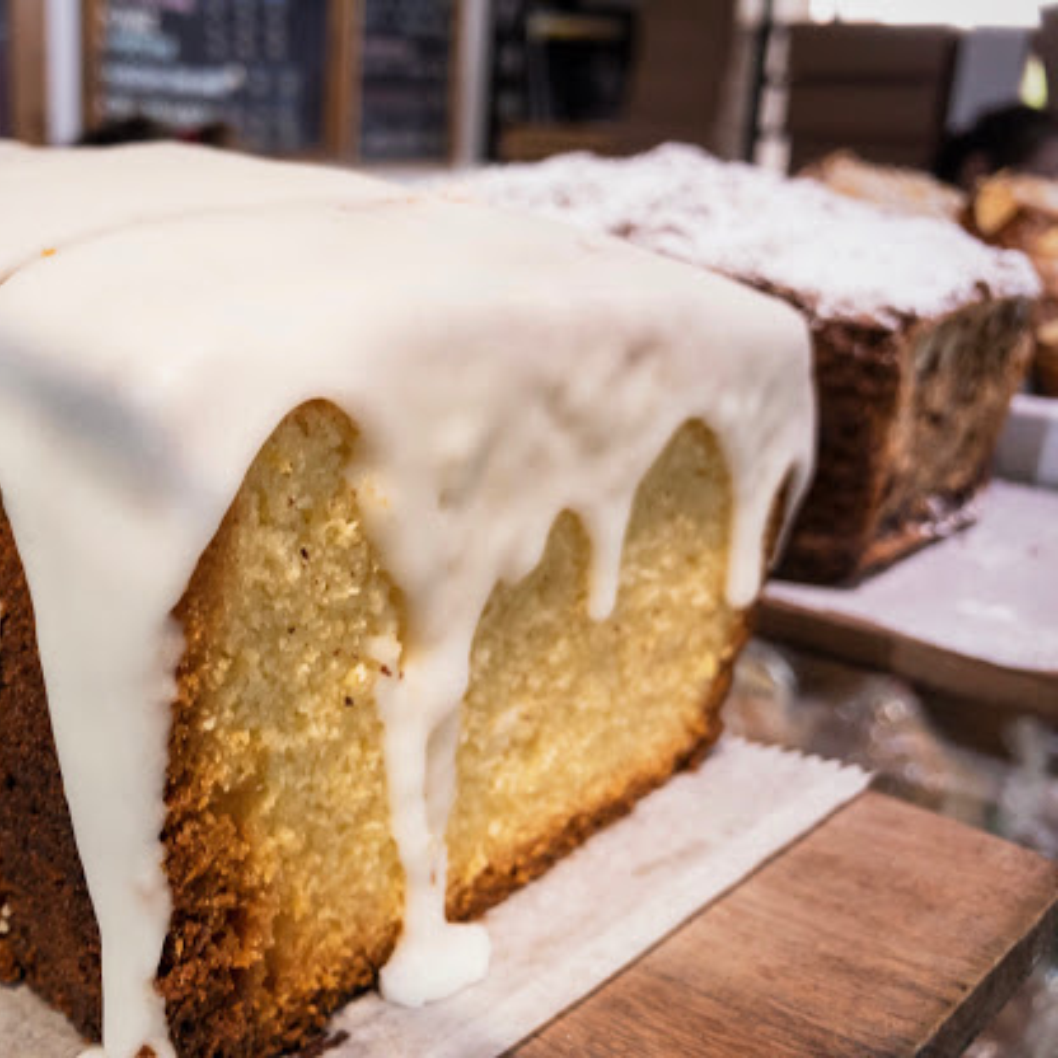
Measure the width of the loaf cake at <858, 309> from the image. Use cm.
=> 10
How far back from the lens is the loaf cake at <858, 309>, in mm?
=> 495
